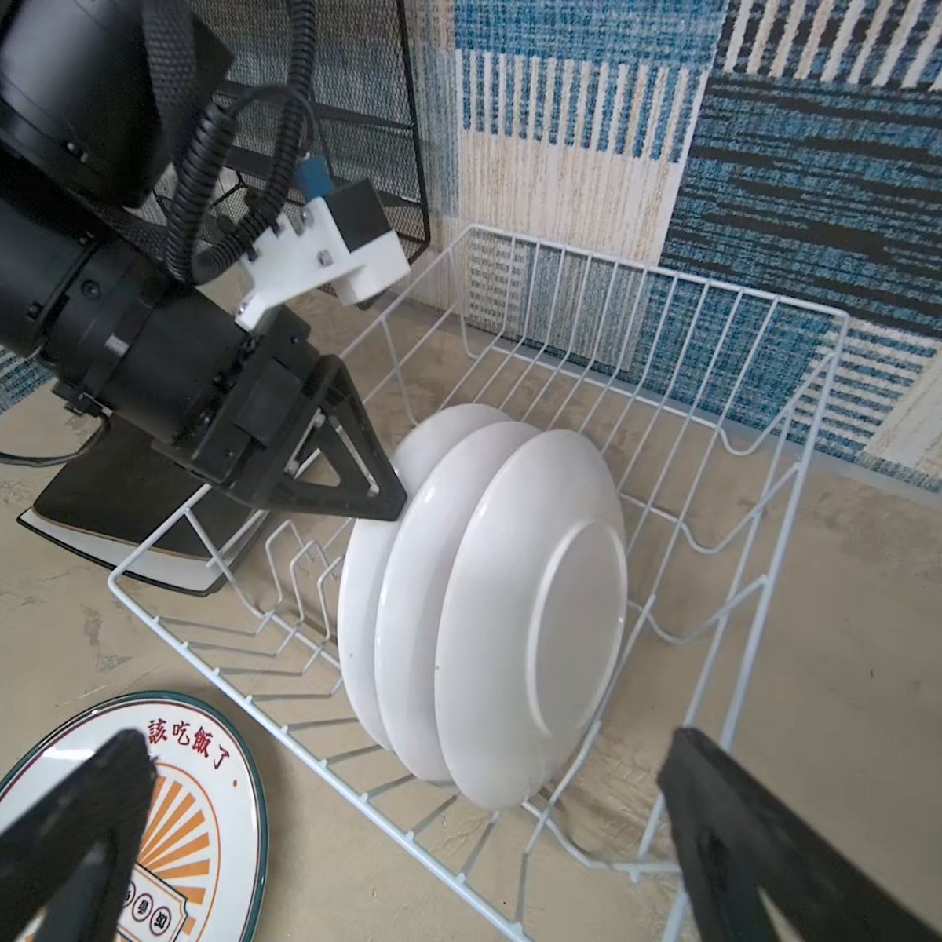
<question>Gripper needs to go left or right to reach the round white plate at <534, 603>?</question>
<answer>That's right.</answer>
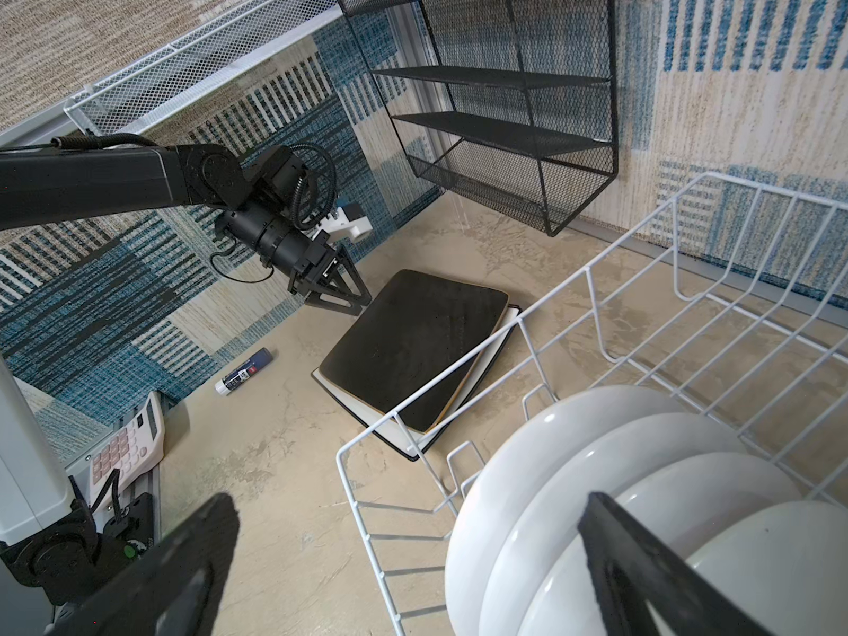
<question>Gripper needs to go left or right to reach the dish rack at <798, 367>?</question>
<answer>That's right.</answer>
